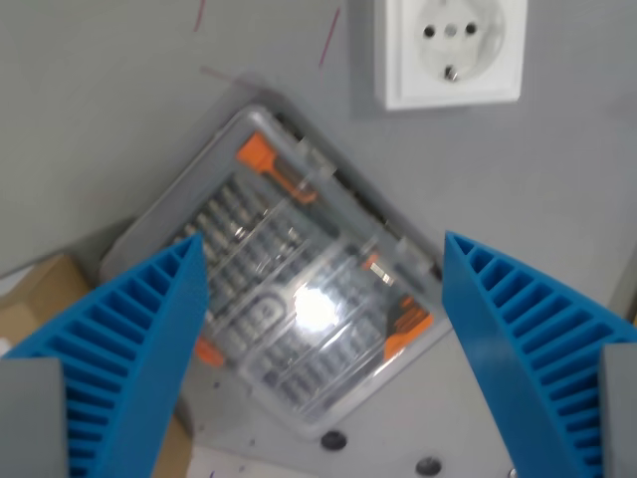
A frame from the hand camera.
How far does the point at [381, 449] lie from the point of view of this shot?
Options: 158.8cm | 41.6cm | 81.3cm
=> 41.6cm
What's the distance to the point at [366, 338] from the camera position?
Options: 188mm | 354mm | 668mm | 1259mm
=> 354mm
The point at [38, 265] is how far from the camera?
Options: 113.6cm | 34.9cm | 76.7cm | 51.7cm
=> 34.9cm
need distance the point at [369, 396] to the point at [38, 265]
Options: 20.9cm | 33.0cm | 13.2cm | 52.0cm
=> 20.9cm
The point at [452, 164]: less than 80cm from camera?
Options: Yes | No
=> Yes
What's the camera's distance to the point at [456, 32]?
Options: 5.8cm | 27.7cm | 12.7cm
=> 27.7cm
